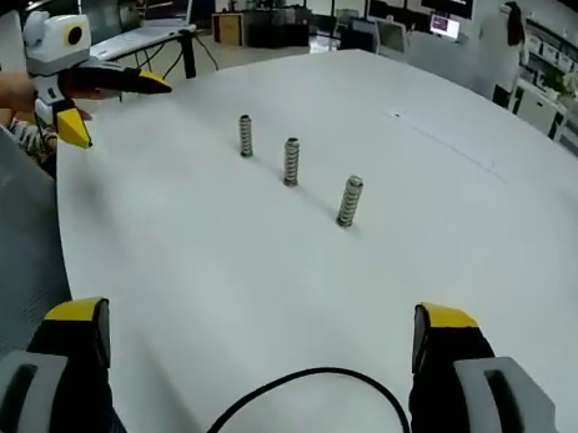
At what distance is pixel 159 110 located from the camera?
0.458 metres

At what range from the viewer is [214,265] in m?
0.227

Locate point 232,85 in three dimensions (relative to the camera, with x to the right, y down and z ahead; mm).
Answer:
(-127, -308, 558)

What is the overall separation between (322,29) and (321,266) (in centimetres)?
598.3

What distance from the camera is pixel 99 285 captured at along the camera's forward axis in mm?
196

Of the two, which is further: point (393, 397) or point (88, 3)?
point (88, 3)

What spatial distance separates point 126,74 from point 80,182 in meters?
0.174

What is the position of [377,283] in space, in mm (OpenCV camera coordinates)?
(79, 60, 222)

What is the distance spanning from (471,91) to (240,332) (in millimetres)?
1063

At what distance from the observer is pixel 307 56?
0.798m

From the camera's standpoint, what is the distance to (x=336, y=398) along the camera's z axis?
0.503 ft

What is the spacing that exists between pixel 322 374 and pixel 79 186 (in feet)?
1.232

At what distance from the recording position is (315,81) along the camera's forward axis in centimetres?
59.0

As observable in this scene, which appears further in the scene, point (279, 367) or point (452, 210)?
point (452, 210)

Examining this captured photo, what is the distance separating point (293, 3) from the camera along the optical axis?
4.491m

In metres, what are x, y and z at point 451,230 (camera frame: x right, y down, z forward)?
(0.191, 0.020, 0.269)

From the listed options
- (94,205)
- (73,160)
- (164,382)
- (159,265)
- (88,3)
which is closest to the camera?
(164,382)

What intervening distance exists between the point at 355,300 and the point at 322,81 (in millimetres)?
558

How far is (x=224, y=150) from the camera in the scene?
0.356 metres

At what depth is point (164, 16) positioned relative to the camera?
498mm

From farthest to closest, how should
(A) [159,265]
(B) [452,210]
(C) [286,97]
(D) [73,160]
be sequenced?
1. (C) [286,97]
2. (D) [73,160]
3. (B) [452,210]
4. (A) [159,265]

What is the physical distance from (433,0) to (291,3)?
3801 millimetres

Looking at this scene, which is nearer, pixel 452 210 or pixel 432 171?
pixel 452 210
